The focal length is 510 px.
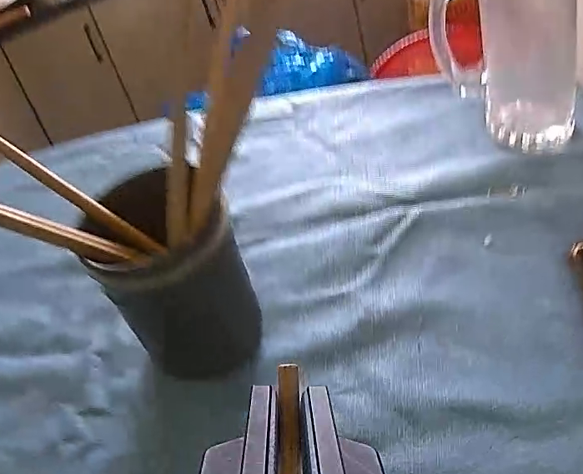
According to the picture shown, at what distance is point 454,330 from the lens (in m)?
0.28

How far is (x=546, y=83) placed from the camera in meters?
0.35

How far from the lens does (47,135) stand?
1.61 metres

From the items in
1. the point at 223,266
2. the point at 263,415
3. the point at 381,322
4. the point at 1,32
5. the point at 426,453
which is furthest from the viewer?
the point at 1,32

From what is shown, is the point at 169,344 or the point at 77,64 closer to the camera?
the point at 169,344

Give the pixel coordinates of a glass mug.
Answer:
[528, 58]

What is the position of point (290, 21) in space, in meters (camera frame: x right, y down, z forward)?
(0.000, -0.596, 1.326)

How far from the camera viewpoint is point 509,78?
364 millimetres

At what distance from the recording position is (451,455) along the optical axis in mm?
223

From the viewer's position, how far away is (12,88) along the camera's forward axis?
1.44 metres

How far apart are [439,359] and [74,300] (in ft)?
0.88

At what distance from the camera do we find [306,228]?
36.9 centimetres

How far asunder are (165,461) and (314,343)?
109 millimetres

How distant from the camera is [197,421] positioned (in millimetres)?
269

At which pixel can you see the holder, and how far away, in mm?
(198, 313), 256 mm

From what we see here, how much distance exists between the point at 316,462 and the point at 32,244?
1.430ft

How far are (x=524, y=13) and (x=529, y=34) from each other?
17 millimetres

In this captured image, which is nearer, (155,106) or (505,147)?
(505,147)

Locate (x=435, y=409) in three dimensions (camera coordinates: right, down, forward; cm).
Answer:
(7.4, 8.7, 24.3)
